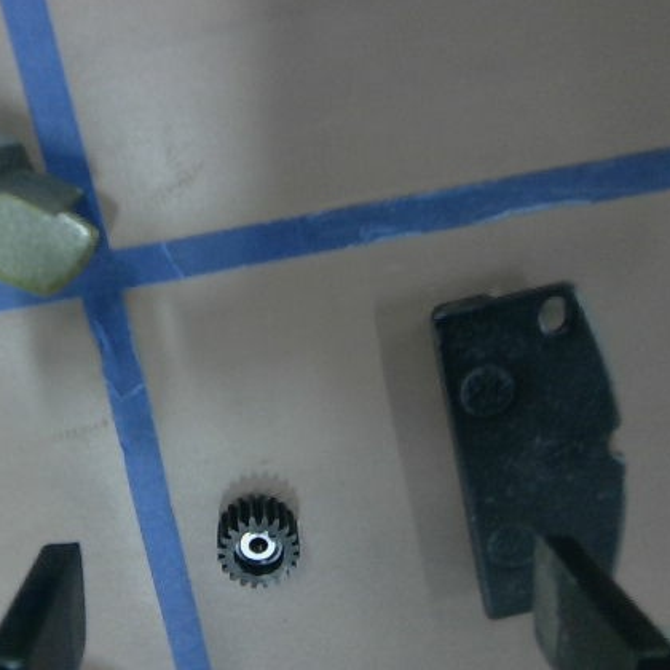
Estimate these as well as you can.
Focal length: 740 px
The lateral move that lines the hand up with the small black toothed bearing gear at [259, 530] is 0.009 metres left.
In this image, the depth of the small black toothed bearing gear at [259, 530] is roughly 0.191 metres.
